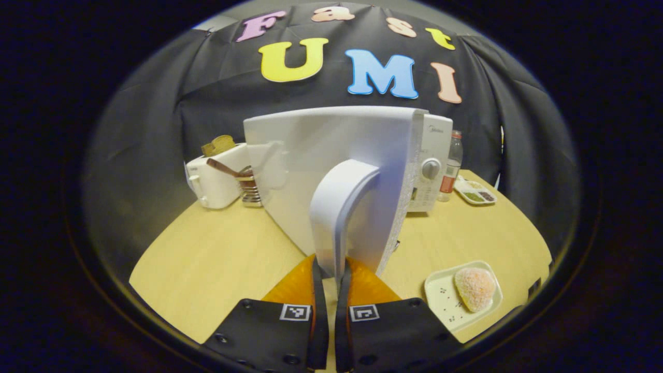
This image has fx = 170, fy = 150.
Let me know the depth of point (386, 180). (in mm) about 93 mm
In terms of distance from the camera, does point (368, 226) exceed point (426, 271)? nope
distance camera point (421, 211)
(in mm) about 382 mm
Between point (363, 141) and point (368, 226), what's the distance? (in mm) about 67 mm
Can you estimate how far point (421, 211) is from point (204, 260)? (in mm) about 541 mm
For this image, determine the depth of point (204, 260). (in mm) about 253 mm
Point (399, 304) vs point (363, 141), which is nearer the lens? point (399, 304)
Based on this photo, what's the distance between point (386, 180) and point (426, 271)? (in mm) about 270 mm
